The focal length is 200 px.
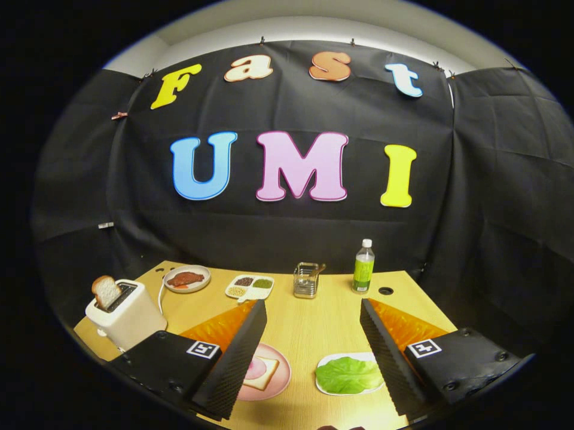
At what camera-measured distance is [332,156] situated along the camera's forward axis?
2.391 ft

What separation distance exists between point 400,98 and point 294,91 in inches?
19.73

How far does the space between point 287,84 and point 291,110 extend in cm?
16.9

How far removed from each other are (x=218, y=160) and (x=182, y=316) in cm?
67.6

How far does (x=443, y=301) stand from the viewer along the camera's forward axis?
65.6 cm

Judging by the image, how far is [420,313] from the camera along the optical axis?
417 millimetres

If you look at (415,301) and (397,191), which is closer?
(415,301)

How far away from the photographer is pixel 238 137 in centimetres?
74.0

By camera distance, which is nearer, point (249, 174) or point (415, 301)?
point (415, 301)

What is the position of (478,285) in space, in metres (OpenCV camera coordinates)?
(0.817, 0.353, 0.483)

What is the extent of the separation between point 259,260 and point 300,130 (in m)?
0.65

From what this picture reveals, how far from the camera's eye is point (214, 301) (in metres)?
0.57

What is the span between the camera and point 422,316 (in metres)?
0.40

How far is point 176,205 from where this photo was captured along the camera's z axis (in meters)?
0.82

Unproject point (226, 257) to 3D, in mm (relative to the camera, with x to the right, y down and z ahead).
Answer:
(-279, 215, 849)

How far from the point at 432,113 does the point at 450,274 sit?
94.1 centimetres

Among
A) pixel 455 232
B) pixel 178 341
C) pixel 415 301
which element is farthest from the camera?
pixel 455 232

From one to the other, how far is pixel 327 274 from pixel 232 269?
1.450ft

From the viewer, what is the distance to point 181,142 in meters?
0.76

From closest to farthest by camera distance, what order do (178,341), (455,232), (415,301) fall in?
(178,341), (415,301), (455,232)

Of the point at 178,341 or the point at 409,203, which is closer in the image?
the point at 178,341

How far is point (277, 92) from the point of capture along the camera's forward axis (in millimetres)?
689

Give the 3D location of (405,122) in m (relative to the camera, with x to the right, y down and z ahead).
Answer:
(0.513, -0.496, 0.676)
